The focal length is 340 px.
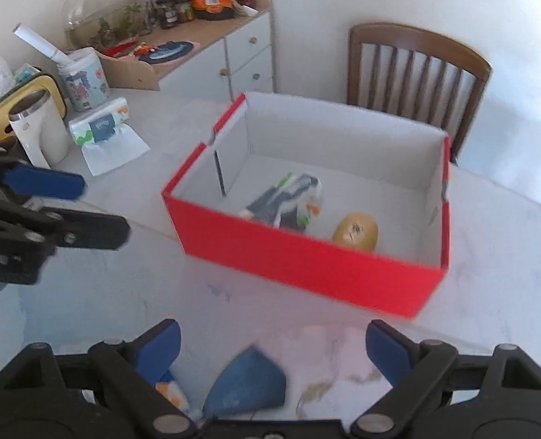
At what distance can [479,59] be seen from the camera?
2.592 feet

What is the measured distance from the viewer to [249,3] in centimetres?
97.7

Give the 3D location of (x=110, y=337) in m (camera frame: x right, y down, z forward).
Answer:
(-0.182, 0.131, 0.345)

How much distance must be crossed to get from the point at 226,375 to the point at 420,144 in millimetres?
356

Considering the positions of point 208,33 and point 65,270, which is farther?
point 208,33

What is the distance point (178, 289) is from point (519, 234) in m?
0.476

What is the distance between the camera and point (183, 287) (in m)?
0.386

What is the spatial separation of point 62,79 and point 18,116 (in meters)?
0.205

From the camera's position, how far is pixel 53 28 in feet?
2.116

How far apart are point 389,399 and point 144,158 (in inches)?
21.68

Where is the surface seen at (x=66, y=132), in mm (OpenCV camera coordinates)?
(-384, -170, 557)

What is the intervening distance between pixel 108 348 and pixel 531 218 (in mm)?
571

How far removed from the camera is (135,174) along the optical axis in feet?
1.700

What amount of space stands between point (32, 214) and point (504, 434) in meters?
0.167

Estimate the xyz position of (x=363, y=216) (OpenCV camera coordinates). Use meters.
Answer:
(0.106, -0.004, 0.382)

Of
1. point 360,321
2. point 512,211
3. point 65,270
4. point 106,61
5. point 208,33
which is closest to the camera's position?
point 360,321

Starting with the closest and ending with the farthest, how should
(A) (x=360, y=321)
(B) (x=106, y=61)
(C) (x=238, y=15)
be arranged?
(A) (x=360, y=321)
(B) (x=106, y=61)
(C) (x=238, y=15)

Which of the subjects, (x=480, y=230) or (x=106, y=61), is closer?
(x=480, y=230)

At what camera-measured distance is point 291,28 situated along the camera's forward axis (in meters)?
1.074

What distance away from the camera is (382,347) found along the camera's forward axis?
0.364 feet

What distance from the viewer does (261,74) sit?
114.0 centimetres

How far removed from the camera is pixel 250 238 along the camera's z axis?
0.324m
